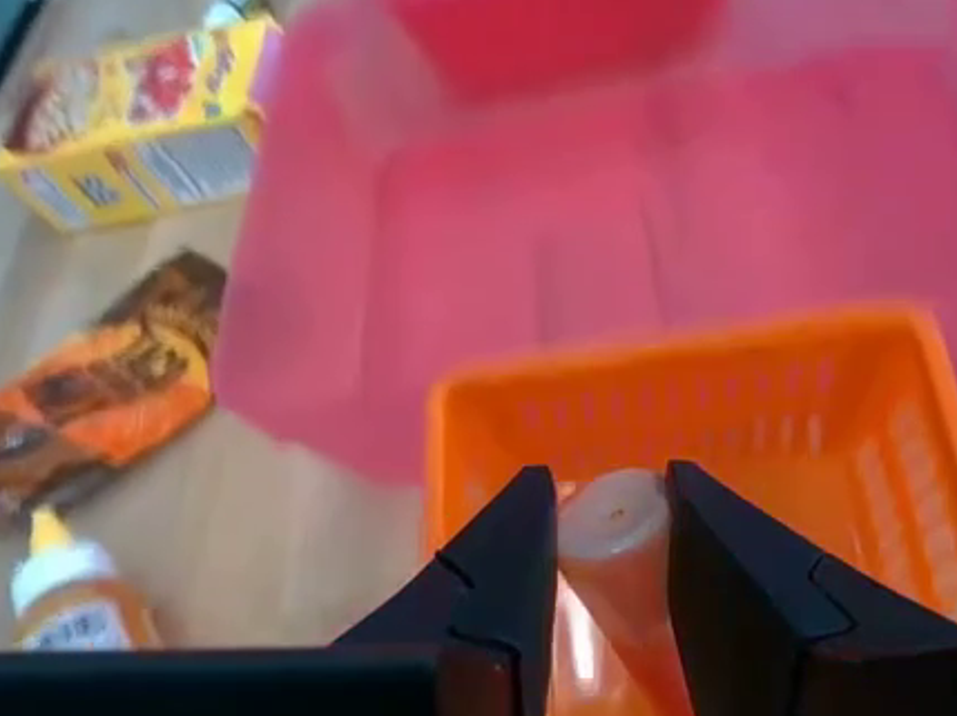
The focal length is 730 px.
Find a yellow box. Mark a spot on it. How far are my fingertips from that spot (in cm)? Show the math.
Where the fingertips would meet: pixel (623, 502), depth ≈ 10.9 cm
Yellow box: pixel (128, 146), depth ≈ 30.4 cm
Forward = object depth − fingertip depth = 30.4 − 10.9 = 19.5 cm
Right of the fingertips ≈ -19.0 cm
Down from the fingertips ≈ -11.7 cm
Distance = √(forward² + right² + down²) = √(19.5² + (-19.0)² + (-11.7)²) = 29.6 cm
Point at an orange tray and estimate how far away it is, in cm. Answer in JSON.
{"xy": [808, 404], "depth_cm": 18.0}
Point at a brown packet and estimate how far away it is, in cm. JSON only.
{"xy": [50, 436], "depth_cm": 25.3}
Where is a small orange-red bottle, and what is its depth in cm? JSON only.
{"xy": [79, 607], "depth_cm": 20.5}
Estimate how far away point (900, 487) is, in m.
0.174
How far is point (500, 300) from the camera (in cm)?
26.9
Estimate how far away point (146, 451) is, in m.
0.263
